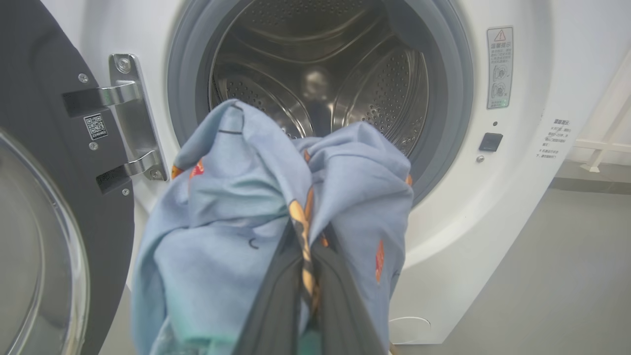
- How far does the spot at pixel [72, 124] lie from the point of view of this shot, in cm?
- 19.2 cm.
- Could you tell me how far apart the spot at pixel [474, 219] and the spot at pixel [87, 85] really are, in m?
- 0.453 m.
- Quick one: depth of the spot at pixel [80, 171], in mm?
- 202 mm.
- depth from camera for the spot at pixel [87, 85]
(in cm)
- 20.0 cm.
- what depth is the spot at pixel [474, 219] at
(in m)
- 0.324 m.
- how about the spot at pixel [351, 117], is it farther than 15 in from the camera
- Yes.
